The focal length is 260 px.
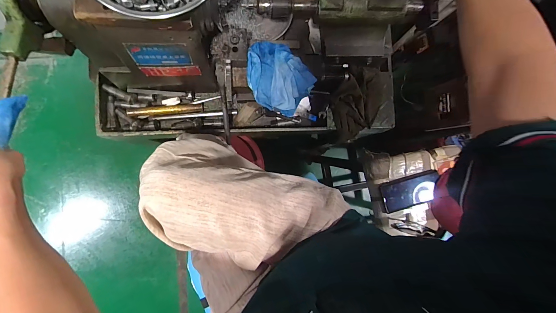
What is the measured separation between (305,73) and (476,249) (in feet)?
1.082

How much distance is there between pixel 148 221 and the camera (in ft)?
1.298

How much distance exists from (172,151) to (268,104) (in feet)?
0.591

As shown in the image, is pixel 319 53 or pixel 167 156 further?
pixel 319 53

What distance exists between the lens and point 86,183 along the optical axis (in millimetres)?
1239

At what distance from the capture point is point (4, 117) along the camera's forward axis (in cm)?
36.7

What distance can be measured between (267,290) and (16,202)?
341 millimetres

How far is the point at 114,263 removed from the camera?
4.093ft

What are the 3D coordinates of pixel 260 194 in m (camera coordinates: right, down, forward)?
(-0.028, 0.062, 0.425)

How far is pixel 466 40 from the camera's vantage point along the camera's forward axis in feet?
1.044

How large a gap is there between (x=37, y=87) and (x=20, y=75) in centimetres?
8.5

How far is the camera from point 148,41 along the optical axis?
0.426 metres

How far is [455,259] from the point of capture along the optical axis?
30.6 centimetres

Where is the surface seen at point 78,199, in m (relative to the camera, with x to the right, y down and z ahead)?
(-0.930, 0.202, 1.231)

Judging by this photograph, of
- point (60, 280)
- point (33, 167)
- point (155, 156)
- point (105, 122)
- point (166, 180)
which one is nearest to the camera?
point (60, 280)

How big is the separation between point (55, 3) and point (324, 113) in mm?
505

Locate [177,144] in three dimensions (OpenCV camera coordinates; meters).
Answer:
(-0.174, -0.021, 0.456)

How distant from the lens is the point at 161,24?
1.210ft

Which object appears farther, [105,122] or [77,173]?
[77,173]

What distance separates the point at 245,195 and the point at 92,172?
117.1cm

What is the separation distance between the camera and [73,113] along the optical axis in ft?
3.966

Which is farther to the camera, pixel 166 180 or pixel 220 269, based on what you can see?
pixel 220 269

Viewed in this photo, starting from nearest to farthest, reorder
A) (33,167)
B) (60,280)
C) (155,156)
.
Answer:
(60,280), (155,156), (33,167)
